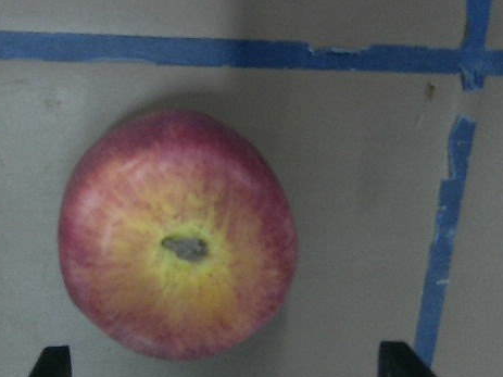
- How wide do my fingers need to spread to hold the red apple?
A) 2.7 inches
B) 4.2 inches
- A
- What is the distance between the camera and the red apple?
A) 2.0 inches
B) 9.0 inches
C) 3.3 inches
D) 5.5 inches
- D
